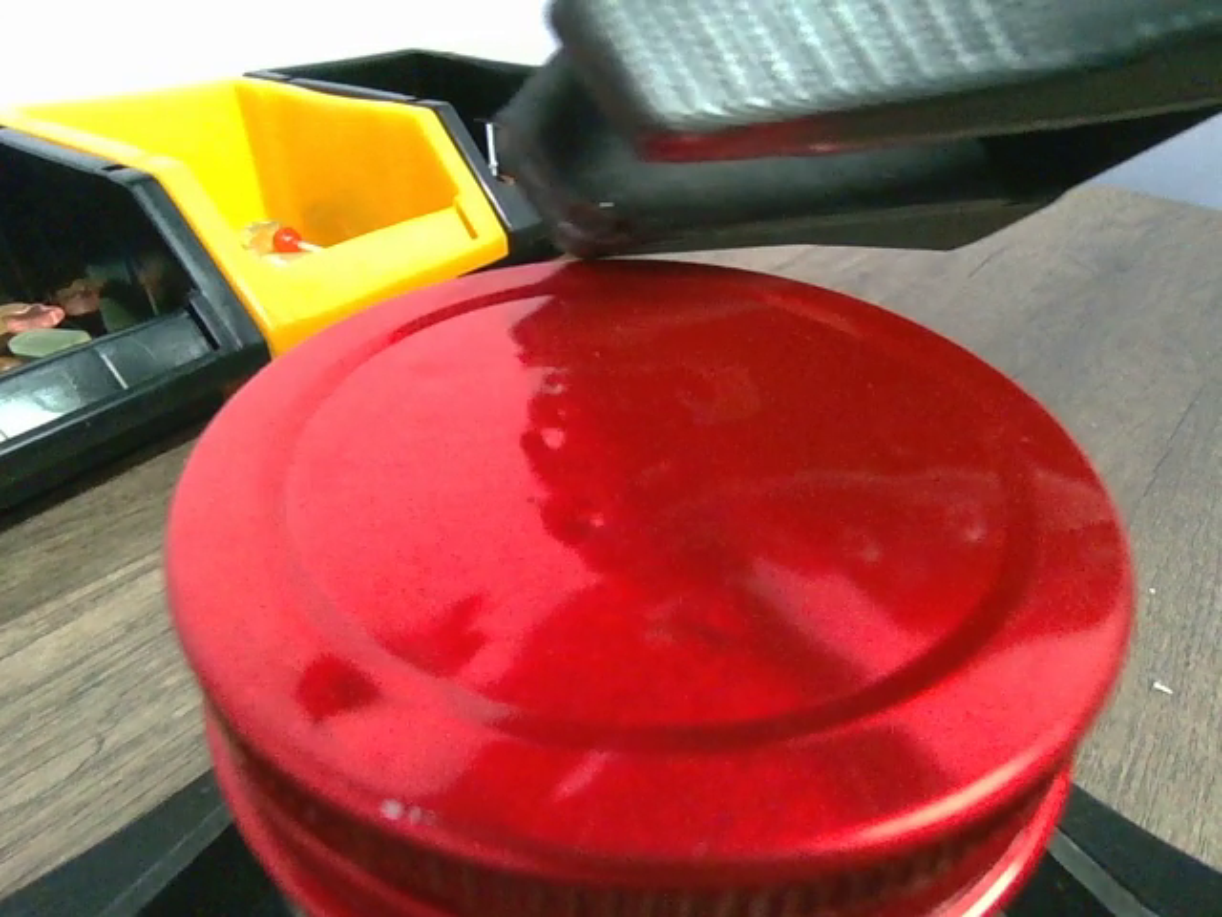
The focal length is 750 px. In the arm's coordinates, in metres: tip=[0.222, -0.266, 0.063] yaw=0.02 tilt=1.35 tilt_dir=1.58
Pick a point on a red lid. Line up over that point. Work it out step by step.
Red lid: at (613, 572)
Where the gripper would land: (623, 737)
Error right in the picture ≈ -0.003 m
Error up in the picture ≈ -0.021 m (measured in the arm's xy plane; from this camera angle, the point appears above the landing spot)
Picture right, in the arm's axes = (cos(yaw), sin(yaw)) = (cos(0.02), sin(0.02)) = (1.000, 0.020)
Picture up, in the arm's axes = (-sin(yaw), cos(yaw)) = (-0.020, 1.000)
Move = error right × picture right + error up × picture up = -0.003 × (1.000, 0.020) + (-0.021) × (-0.020, 1.000) = (-0.003, -0.021) m
Goal = tip + move = (0.222, -0.266) + (-0.003, -0.021) = (0.219, -0.287) m
Length of the move = √((-0.003)² + (-0.021)²) = 0.021 m
Lined up to begin with (within 0.02 m)? 0.021 ≥ 0.02, so no
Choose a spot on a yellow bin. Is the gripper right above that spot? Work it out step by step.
Yellow bin: at (367, 176)
Where the gripper would land: (623, 737)
Error right in the picture ≈ -0.118 m
Error up in the picture ≈ 0.310 m
Picture right, in the arm's axes = (cos(yaw), sin(yaw)) = (cos(0.02), sin(0.02)) = (1.000, 0.020)
Picture up, in the arm's axes = (-sin(yaw), cos(yaw)) = (-0.020, 1.000)
Move = error right × picture right + error up × picture up = -0.118 × (1.000, 0.020) + 0.310 × (-0.020, 1.000) = (-0.124, 0.308) m
Goal = tip + move = (0.222, -0.266) + (-0.124, 0.308) = (0.098, 0.042) m
Length of the move = √((-0.124)² + 0.308²) = 0.332 m
Lined up (within 0.02 m)? 0.332 ≥ 0.02, so no
